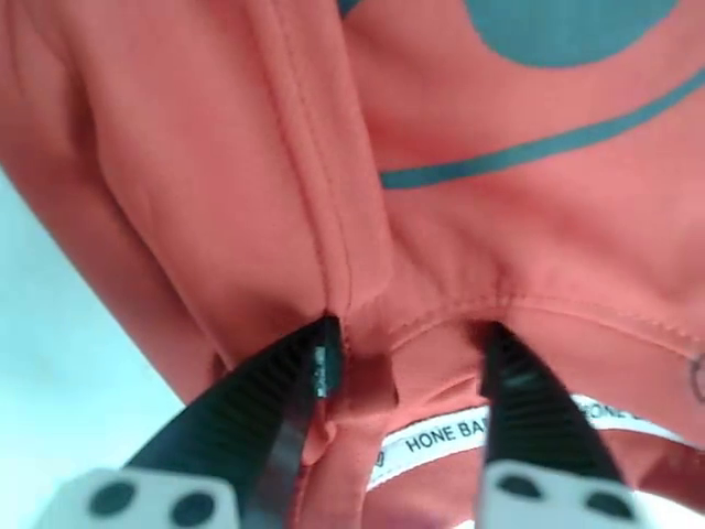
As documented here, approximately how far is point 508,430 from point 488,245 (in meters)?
0.05

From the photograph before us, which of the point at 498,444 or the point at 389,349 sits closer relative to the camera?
the point at 498,444

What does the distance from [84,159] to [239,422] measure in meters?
0.07

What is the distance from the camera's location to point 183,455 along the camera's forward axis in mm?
84

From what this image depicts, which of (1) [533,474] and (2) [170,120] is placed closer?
(1) [533,474]

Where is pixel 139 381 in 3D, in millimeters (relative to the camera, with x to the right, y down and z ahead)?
(-58, 30, 129)

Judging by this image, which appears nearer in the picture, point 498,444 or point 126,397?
point 498,444

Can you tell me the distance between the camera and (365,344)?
0.428ft

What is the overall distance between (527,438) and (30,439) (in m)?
0.13

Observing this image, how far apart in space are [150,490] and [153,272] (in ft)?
0.20

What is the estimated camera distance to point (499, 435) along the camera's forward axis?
8.8 centimetres

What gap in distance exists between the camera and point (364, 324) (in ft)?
0.43

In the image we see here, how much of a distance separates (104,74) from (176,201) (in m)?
0.03

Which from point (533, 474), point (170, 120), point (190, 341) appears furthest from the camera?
point (190, 341)

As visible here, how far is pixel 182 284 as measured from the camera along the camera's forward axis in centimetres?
12.1

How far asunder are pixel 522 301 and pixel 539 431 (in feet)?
0.15

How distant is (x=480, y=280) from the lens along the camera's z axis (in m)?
0.13

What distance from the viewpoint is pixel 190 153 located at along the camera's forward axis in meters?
0.11

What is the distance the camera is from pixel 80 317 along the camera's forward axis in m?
0.12

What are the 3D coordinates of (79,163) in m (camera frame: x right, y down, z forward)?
(-0.064, -0.023, 0.113)

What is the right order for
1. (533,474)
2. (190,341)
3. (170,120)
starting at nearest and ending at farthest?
(533,474) < (170,120) < (190,341)

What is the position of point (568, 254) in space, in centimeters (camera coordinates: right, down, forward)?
(5.1, -0.3, 12.5)

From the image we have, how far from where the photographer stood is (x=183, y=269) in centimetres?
11.8
